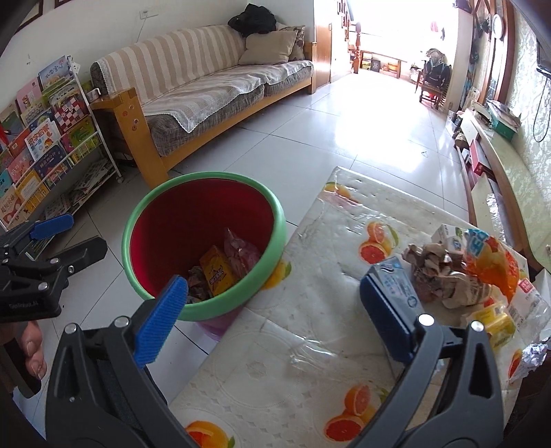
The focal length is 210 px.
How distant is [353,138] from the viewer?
1.31 metres

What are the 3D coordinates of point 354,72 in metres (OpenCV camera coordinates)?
(1.427, -2.537, 2.911)

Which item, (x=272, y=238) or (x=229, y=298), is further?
(x=272, y=238)

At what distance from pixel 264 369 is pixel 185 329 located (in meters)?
0.54

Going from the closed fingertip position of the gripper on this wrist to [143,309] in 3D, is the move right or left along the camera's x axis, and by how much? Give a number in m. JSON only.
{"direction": "left", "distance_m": 0.057}

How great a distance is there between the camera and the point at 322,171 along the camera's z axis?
107.8 centimetres

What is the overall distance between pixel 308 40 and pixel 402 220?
84.05 inches

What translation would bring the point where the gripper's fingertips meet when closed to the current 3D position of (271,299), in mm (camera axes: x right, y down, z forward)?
(-4, 61, 104)

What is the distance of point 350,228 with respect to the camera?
0.29 m

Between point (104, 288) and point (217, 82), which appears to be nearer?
point (104, 288)

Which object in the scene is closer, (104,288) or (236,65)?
(104,288)

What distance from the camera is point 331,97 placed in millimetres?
1880

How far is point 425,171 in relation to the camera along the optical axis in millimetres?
1080

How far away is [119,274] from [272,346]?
0.85m

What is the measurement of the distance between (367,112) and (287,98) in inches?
31.07

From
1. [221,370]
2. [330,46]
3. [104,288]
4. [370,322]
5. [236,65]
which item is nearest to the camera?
[221,370]

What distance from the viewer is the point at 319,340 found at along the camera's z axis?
19.9cm

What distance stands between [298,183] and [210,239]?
2.137ft

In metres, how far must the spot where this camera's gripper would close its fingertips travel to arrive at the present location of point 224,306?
0.11

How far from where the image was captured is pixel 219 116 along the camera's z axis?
1.04 meters

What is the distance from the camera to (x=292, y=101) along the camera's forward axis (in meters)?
1.78

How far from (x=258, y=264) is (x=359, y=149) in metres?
1.23

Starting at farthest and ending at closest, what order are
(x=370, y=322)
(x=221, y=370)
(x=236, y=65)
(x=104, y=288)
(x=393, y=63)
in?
(x=393, y=63)
(x=236, y=65)
(x=104, y=288)
(x=370, y=322)
(x=221, y=370)

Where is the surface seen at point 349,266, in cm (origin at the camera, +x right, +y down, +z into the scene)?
(9.7, 6.5, 25.5)

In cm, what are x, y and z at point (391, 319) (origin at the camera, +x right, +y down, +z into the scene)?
(4.9, 4.3, 7.1)

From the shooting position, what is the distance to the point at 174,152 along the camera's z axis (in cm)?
92.5

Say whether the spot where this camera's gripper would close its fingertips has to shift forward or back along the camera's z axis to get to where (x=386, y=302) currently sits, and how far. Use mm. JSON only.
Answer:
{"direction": "back", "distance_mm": 50}
